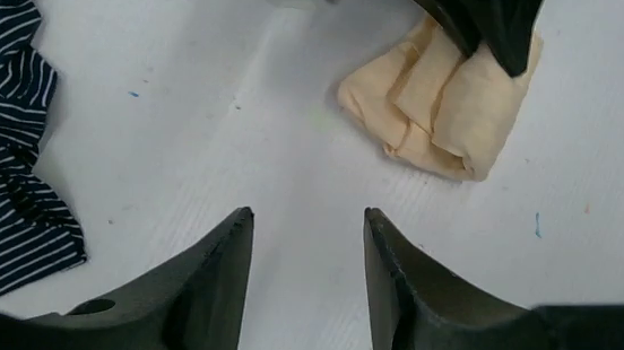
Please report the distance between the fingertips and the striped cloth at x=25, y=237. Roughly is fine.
8 inches.
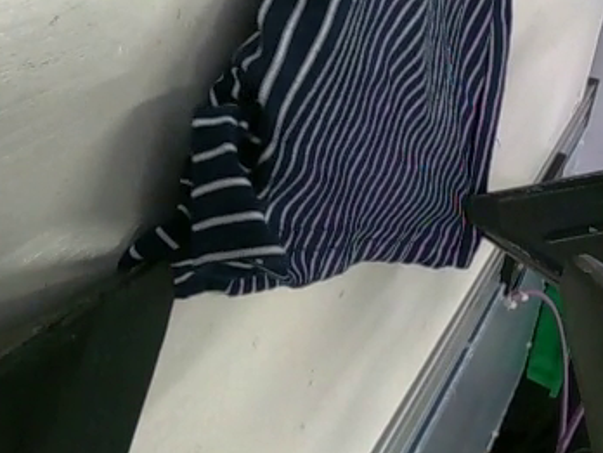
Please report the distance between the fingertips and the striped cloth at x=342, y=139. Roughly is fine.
2 inches.
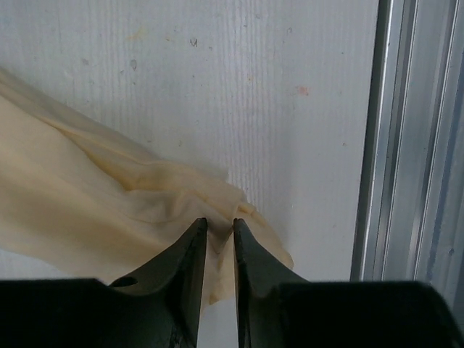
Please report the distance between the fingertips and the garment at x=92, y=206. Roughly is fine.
3 inches.
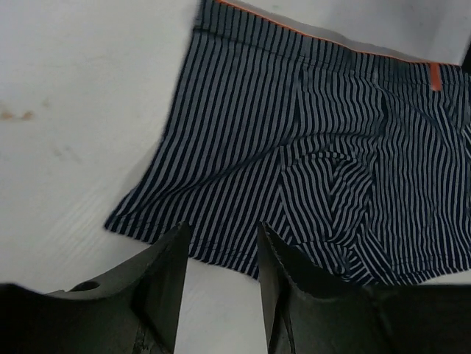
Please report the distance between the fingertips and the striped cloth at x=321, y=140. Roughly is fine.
6 inches.
